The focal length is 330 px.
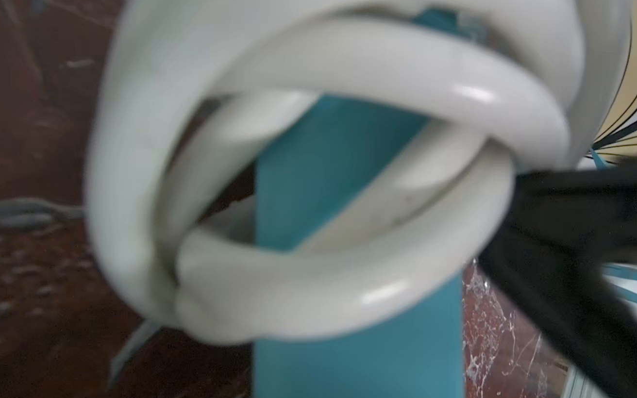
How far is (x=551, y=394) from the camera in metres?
0.278

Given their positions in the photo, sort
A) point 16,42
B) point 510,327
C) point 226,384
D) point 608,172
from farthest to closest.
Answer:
point 510,327 → point 226,384 → point 16,42 → point 608,172

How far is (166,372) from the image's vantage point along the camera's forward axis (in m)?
0.089

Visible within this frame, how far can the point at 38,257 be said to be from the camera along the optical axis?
0.075 metres

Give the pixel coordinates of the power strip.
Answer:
(356,378)

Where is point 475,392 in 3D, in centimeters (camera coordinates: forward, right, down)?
(18.9, 9.4, 10.8)

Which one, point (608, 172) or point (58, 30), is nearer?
point (608, 172)

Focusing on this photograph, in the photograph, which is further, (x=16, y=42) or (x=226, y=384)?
(x=226, y=384)

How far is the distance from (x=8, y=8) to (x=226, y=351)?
0.292 feet

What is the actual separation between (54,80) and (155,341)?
61 mm

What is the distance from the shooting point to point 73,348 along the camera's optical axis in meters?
0.078

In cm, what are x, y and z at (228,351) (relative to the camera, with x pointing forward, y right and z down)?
(9.8, -2.5, 4.1)

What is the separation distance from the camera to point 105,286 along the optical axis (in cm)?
8.1

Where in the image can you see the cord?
(342, 101)

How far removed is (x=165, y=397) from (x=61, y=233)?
45 millimetres

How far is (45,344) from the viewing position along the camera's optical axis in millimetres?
75

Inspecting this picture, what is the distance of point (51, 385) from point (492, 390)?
225 mm

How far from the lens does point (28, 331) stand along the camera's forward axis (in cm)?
7.4

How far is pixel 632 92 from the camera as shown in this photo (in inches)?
12.22
